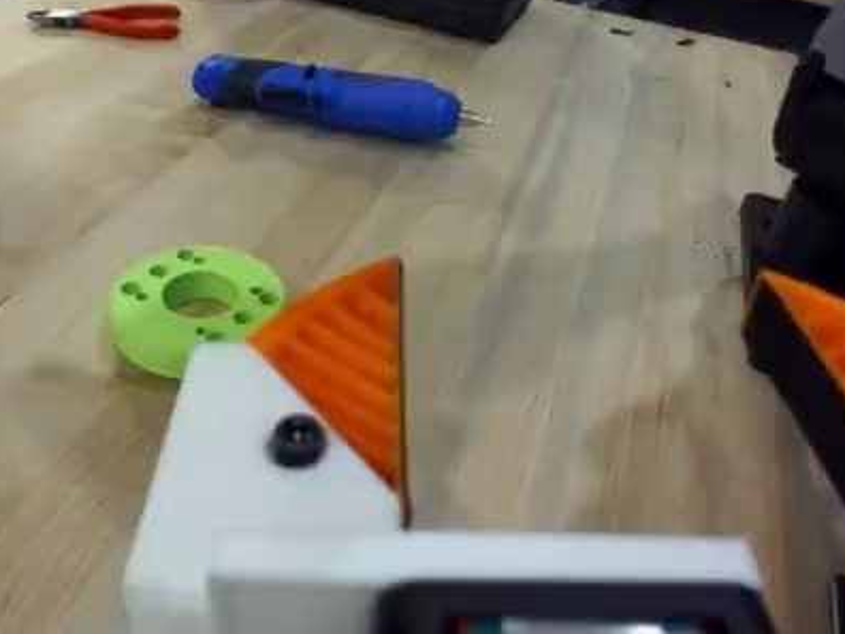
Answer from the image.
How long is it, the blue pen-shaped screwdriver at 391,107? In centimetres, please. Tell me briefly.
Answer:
It's about 23.7 centimeters long.
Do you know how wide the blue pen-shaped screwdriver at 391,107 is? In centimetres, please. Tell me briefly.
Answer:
Close to 4.3 centimeters.
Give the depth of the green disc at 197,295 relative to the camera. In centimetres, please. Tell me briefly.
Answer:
Roughly 41.5 centimeters.
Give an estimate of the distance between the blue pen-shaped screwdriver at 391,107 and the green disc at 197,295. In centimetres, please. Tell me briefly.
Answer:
Looks like 22.9 centimeters.
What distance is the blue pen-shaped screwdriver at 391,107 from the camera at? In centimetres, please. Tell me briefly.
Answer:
Depth: 57.2 centimeters.
